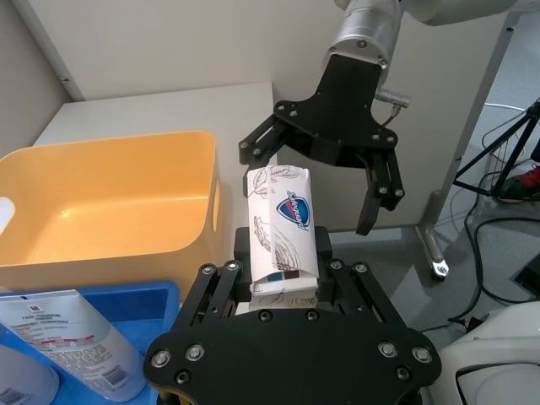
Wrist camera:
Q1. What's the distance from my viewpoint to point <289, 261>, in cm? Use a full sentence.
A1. From the lens, point <289, 261> is about 14.5 centimeters away.

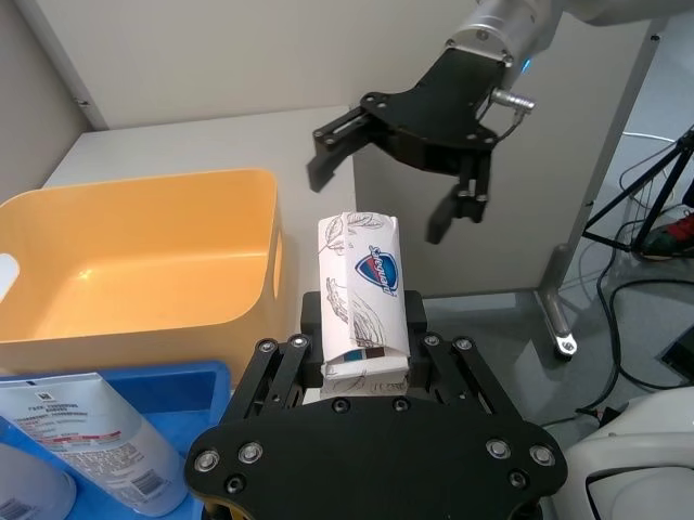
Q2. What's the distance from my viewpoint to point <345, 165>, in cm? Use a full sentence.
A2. From the lens, point <345, 165> is about 62.9 centimeters away.

